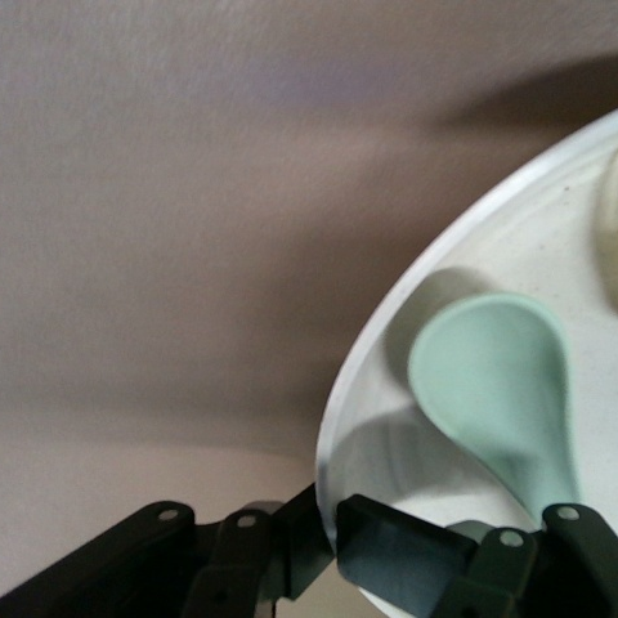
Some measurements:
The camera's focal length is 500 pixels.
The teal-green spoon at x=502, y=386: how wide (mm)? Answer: Approximately 39 millimeters.
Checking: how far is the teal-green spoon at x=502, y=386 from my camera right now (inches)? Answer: Approximately 5.4 inches.
